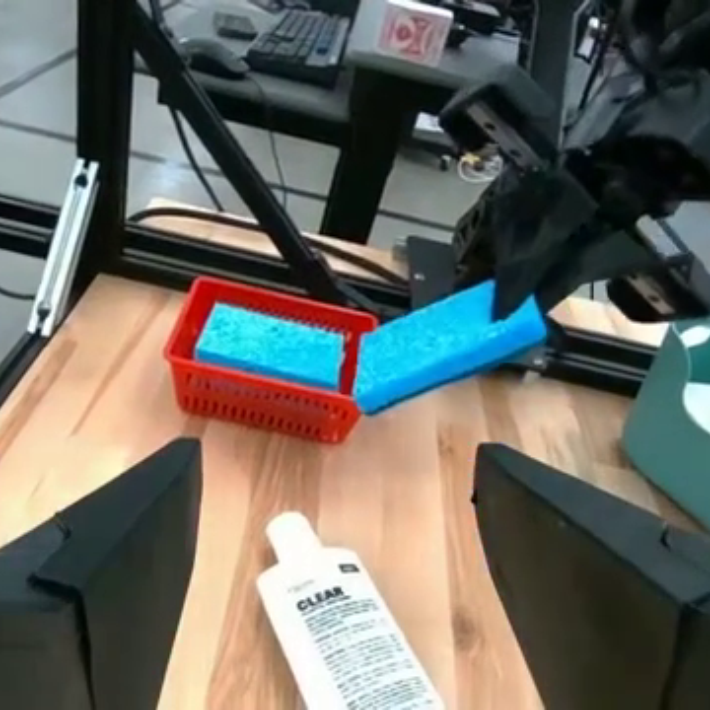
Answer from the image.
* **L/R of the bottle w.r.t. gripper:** Right
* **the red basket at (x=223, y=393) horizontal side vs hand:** Left
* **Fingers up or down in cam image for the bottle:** Down
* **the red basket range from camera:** 0.46 metres
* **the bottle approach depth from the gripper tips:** 0.16 metres
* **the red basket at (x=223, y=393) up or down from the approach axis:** Down
